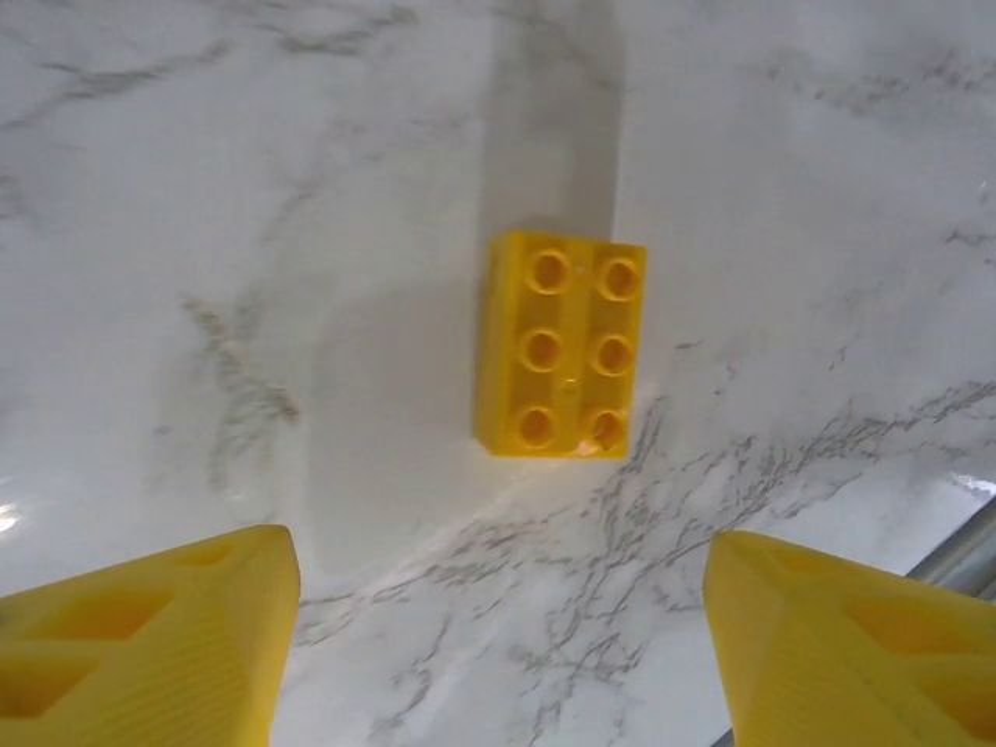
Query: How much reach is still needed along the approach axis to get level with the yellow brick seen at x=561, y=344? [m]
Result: ~0.045 meters.
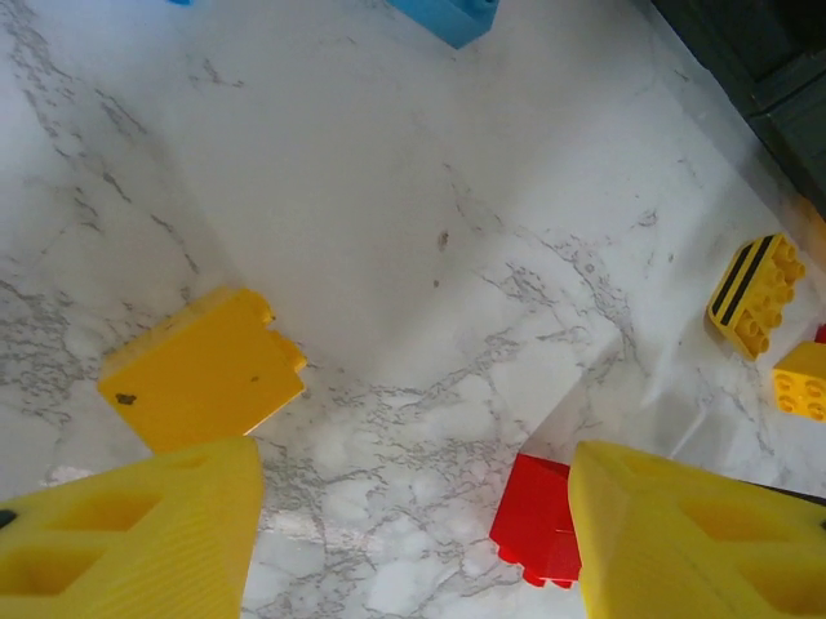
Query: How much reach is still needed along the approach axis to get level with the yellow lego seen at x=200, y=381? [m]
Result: ~0.029 meters.
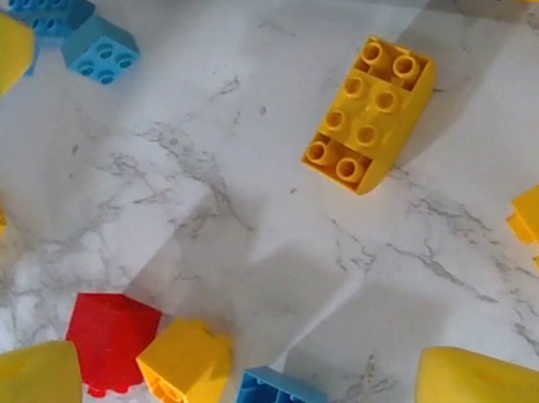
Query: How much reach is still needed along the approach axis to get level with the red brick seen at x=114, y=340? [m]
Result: ~0.141 meters.
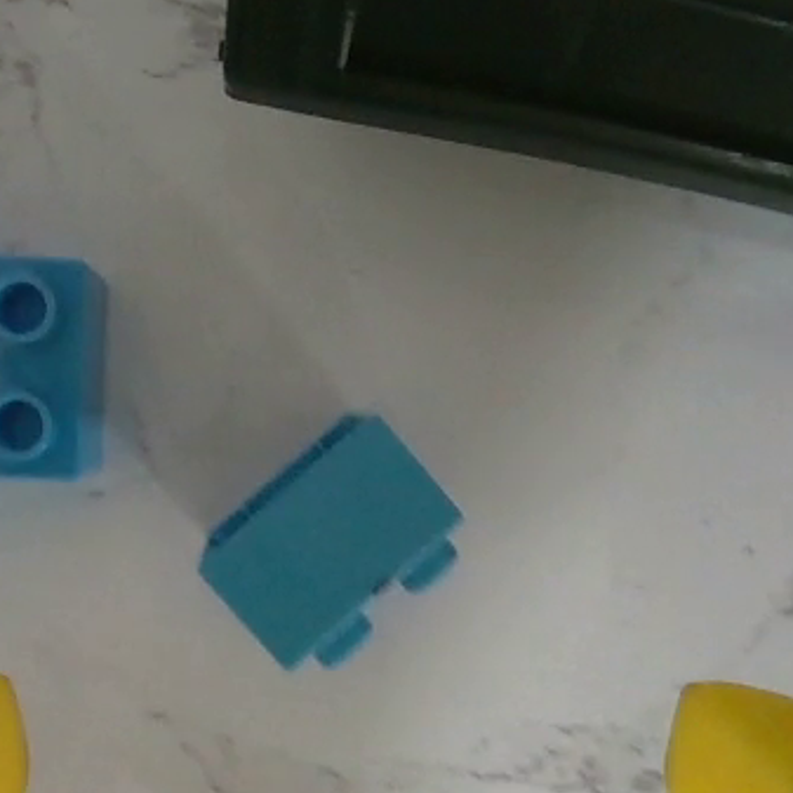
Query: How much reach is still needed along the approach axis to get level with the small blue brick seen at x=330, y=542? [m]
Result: ~0.031 meters.
